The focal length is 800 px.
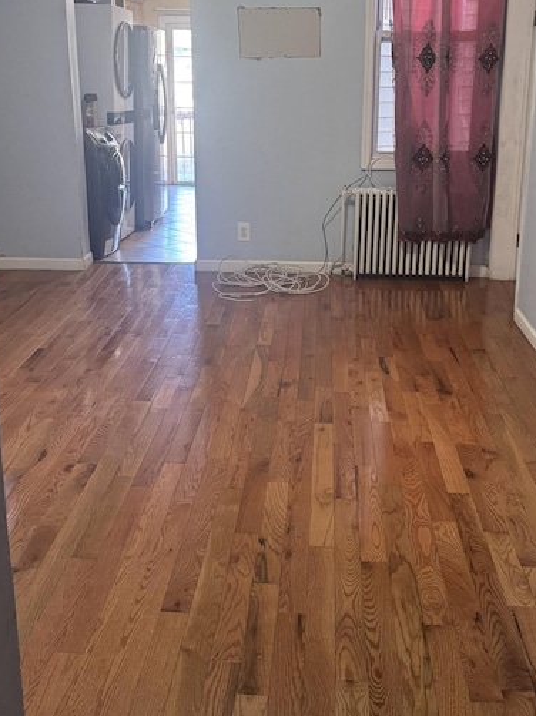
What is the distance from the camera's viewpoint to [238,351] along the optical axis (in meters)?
4.10

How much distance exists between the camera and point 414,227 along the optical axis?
5116mm

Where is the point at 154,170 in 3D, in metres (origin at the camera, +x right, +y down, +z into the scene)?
(-1.06, -1.75, 7.34)

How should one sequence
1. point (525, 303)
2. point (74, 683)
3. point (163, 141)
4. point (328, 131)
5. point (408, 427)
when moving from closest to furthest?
point (74, 683) → point (408, 427) → point (525, 303) → point (328, 131) → point (163, 141)

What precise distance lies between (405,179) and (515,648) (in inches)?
136

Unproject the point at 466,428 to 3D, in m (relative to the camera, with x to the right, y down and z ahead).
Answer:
(0.80, 0.28, 3.25)

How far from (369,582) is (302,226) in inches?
134

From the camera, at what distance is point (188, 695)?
1.95 m

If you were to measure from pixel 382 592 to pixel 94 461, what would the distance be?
1.23 m

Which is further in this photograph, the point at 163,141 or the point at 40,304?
the point at 163,141

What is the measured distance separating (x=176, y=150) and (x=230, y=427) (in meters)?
6.54

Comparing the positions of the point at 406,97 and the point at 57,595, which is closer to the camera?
the point at 57,595

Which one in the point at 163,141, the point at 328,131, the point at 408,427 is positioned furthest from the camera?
the point at 163,141

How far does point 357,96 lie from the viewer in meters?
5.04

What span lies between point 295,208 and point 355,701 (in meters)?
3.85

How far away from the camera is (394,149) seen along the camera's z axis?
16.7 feet

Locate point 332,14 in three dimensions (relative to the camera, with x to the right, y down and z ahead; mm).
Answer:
(412, -2179, 4894)

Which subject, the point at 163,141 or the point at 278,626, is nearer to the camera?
the point at 278,626

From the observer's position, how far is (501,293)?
5.06m

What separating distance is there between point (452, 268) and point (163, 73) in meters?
4.25

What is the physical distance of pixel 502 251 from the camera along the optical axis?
529 cm

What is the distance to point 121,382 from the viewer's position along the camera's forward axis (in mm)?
3718

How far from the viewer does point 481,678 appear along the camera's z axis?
1.99 meters
